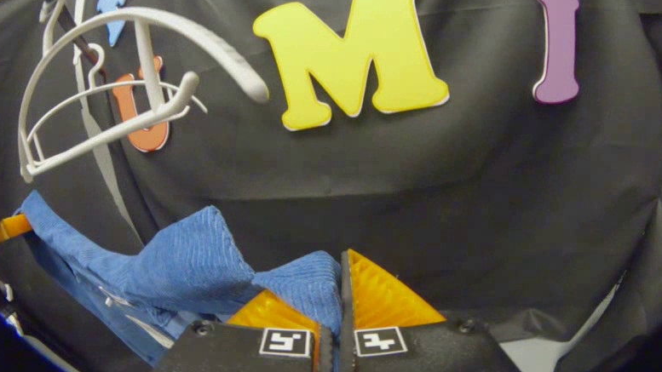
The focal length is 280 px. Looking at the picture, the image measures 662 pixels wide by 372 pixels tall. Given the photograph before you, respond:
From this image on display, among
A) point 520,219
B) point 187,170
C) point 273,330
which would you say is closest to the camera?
point 273,330

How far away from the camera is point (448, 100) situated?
463mm

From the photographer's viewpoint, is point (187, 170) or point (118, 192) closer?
point (187, 170)

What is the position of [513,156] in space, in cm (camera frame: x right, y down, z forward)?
(39.5, -5.8, 49.3)

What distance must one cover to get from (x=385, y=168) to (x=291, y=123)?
22.9cm

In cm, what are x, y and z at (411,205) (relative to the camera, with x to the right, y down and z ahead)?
(18.3, 5.4, 60.1)

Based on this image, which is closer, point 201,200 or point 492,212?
point 492,212

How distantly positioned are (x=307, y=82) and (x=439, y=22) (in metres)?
0.30

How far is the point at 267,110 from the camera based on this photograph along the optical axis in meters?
0.58

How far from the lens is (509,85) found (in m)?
0.41

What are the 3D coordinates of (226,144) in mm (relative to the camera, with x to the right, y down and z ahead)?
(-270, -115, 655)

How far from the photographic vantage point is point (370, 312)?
0.296ft

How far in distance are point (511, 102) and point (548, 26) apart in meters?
0.21

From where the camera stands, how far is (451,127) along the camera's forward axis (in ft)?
1.59

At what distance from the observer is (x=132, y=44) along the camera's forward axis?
589 millimetres

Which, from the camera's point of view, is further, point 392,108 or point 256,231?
point 256,231

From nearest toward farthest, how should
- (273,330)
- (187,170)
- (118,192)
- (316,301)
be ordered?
1. (273,330)
2. (316,301)
3. (187,170)
4. (118,192)

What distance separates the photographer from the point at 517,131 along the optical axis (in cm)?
45.9

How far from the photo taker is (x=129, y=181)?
852mm

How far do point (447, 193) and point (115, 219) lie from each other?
115.2 centimetres

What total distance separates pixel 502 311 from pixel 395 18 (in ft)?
3.68

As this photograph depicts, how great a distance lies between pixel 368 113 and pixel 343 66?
0.383 ft

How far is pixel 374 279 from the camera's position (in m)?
0.11
